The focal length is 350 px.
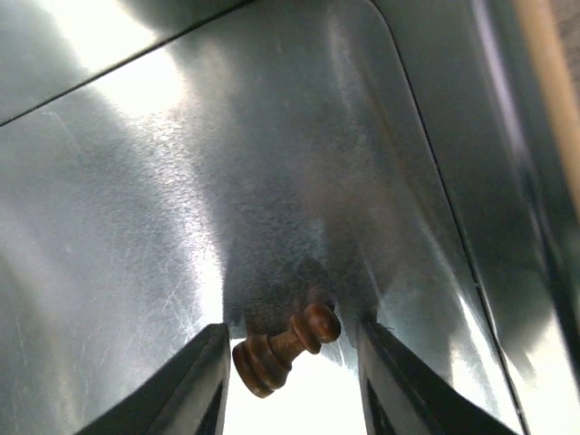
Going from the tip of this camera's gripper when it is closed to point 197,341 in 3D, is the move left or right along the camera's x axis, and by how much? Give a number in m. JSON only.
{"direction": "left", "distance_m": 0.022}

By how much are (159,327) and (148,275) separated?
0.016 m

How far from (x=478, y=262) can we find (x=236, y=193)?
0.066m

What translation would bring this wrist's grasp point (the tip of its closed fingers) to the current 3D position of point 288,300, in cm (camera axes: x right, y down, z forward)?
(-0.1, -1.1, 0.4)

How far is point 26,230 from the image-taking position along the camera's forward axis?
105mm

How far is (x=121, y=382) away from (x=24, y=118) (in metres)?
0.084

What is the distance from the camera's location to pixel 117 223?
0.101m

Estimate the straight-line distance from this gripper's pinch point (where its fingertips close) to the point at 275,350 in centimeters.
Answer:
0.5

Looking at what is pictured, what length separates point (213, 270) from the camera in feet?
0.330

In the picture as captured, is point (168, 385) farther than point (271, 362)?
No

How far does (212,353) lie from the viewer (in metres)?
0.080

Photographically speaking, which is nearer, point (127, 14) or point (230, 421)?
point (127, 14)

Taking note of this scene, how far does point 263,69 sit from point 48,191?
7.1cm

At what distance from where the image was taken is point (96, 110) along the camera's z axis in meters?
0.095

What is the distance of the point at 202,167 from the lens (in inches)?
3.76

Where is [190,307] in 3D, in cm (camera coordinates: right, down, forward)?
(-2.9, 2.6, 10.3)

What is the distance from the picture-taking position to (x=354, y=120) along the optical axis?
0.089 metres

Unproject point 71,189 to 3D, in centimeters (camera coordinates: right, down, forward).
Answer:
(-6.2, -0.8, 10.1)

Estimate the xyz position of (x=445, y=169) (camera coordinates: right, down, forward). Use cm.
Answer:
(3.9, -1.2, 8.8)

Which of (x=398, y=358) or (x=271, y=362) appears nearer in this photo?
(x=398, y=358)

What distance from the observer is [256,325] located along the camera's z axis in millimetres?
102

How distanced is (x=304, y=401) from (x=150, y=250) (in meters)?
0.063

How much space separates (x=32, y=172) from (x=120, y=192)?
27mm

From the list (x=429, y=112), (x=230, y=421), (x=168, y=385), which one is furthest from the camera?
(x=230, y=421)

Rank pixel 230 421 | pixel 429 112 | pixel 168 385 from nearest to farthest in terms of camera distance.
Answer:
pixel 168 385
pixel 429 112
pixel 230 421

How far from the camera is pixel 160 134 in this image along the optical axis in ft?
0.311

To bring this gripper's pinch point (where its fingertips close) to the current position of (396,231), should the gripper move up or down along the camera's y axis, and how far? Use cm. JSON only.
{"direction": "up", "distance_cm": 3.1}
